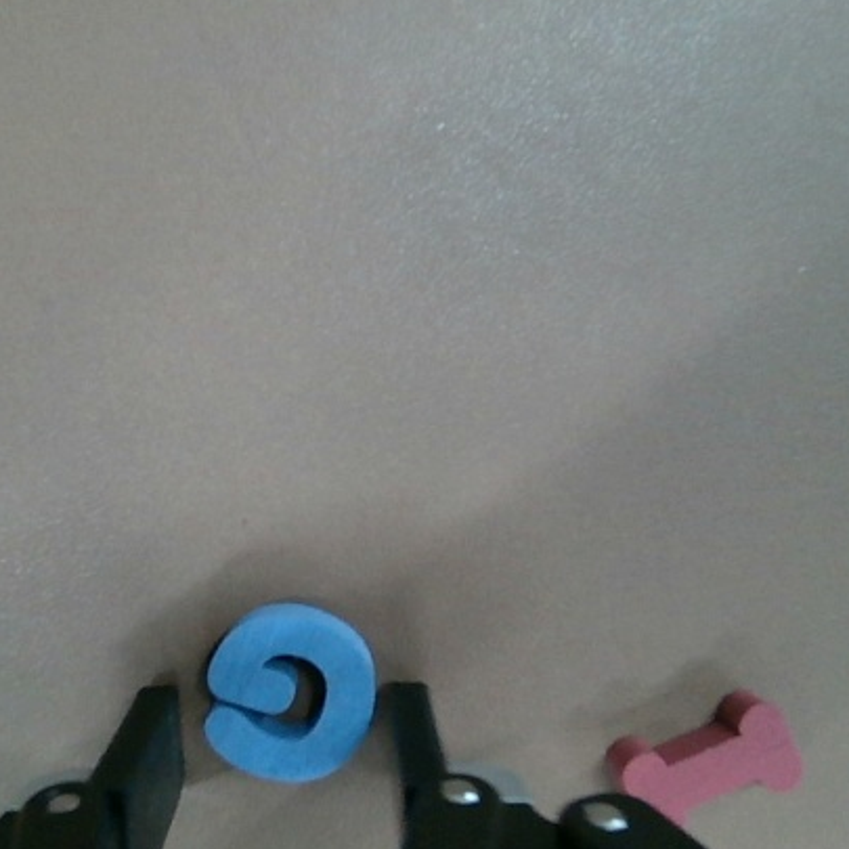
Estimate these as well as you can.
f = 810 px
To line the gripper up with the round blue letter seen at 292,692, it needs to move 0.3 cm to the right.
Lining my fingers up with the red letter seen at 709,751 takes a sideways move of 8.0 cm to the right.
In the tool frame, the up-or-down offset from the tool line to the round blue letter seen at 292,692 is 1.3 cm up.
